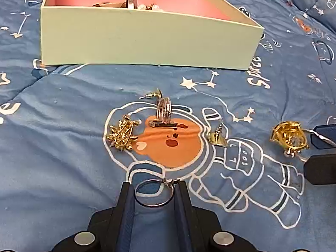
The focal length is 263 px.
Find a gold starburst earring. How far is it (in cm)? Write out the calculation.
Position in the image: (122, 133)
Edges: (109, 127), (136, 137)
Span in the image = sqrt((136 - 109)^2 + (137 - 127)^2) = 29 px
True span ≈ 1.7 cm
Distance = focal length * true span / span in the image = 263 * 1.7 / 29 = 15.4 cm
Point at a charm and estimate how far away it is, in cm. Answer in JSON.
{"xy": [287, 138], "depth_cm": 15.7}
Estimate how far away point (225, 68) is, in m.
0.252
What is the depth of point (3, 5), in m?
0.266
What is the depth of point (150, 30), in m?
0.202
